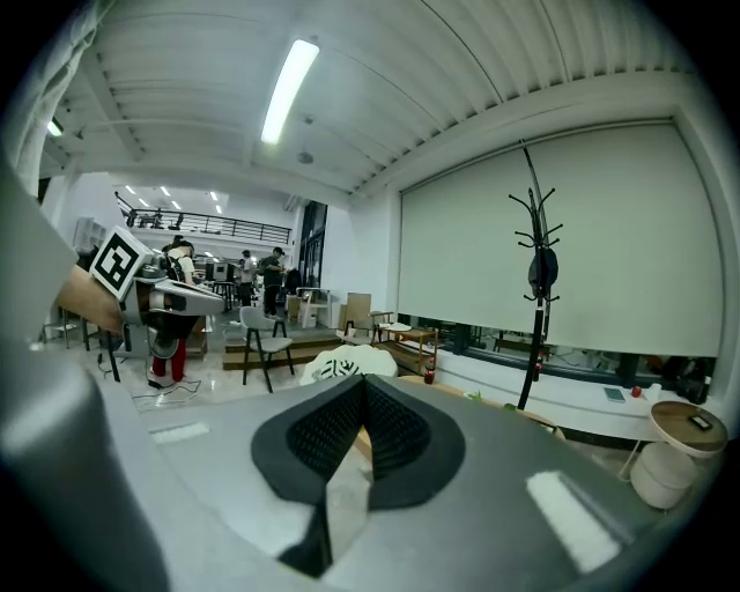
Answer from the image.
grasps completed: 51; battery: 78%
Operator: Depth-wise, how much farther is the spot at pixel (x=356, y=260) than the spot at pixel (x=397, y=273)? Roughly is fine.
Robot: About 0.5 m further away.
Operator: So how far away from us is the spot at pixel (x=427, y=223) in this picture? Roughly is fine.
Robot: The spot at pixel (x=427, y=223) sits about 2.0 m away.
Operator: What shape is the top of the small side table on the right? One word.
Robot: Round
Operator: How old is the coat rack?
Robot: The photo can't show how old the coat rack is.
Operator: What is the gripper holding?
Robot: The gripper doesn't appear to be holding anything.
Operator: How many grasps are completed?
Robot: 51 grasps have been completed.
